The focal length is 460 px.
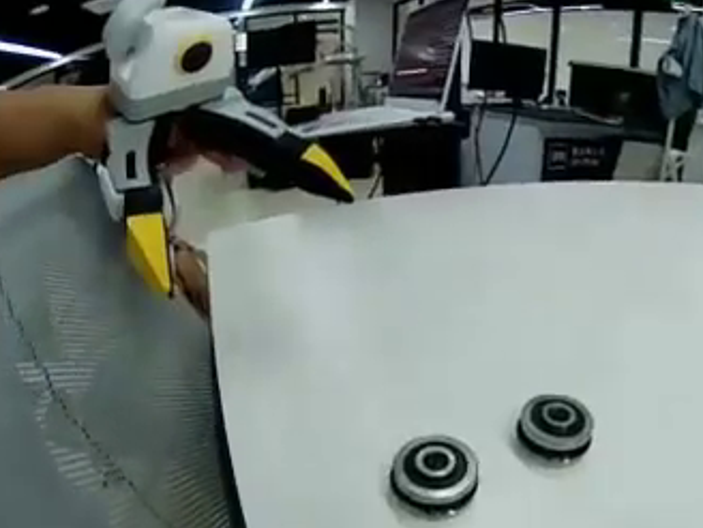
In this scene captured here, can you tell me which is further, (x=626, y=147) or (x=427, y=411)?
(x=626, y=147)

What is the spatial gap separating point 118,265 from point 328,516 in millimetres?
242

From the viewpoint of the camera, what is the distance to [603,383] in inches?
10.33

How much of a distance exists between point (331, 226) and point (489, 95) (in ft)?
7.80

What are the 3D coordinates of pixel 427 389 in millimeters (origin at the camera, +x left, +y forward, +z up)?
(-48, 277, -79)

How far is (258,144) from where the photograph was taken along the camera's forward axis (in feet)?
0.96

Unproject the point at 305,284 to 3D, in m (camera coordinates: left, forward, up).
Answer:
(0.044, 0.435, -0.018)

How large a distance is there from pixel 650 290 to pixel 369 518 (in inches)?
14.16

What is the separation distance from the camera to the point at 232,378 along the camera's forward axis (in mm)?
310

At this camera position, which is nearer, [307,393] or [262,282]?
[307,393]

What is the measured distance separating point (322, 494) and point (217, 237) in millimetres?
451

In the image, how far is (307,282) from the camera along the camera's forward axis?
43.8 centimetres

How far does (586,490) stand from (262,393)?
209mm

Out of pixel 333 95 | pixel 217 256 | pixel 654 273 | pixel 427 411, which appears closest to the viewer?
pixel 427 411

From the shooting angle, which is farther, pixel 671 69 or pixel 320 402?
pixel 671 69

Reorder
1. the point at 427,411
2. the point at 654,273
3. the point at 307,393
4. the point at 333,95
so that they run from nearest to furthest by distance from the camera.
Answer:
the point at 427,411
the point at 307,393
the point at 654,273
the point at 333,95

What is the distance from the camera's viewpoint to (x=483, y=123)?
2.34 meters

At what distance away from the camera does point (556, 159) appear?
206.7cm

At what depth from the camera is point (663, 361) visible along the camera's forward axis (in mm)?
275

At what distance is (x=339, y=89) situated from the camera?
4125mm

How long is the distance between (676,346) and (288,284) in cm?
35.2

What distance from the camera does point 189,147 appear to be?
1.015ft

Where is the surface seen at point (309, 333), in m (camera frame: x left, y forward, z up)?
(0.033, 0.352, -0.053)
